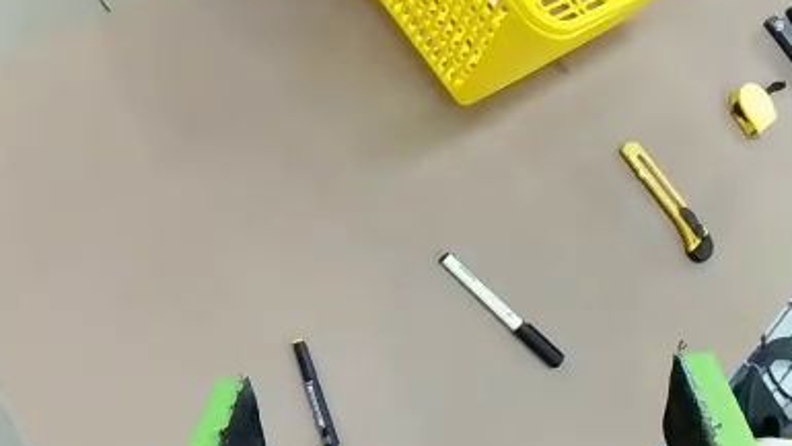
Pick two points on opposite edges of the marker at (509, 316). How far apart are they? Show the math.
Physical size ~ 13.8 cm
Opposite edges: (443, 255), (561, 364)
Size in the image = sqrt((561 - 443)**2 + (364 - 255)**2) = 161 px
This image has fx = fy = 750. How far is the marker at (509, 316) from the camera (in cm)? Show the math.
Depth = focal length * physical size / size in the image = 750 * 13.8 / 161 = 64.3 cm
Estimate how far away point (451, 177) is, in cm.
66.1
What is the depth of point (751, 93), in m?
0.82
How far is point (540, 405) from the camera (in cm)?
59.4
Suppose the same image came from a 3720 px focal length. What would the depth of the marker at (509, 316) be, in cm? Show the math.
Depth = focal length * physical size / size in the image = 3720 * 13.8 / 161 = 318.9 cm
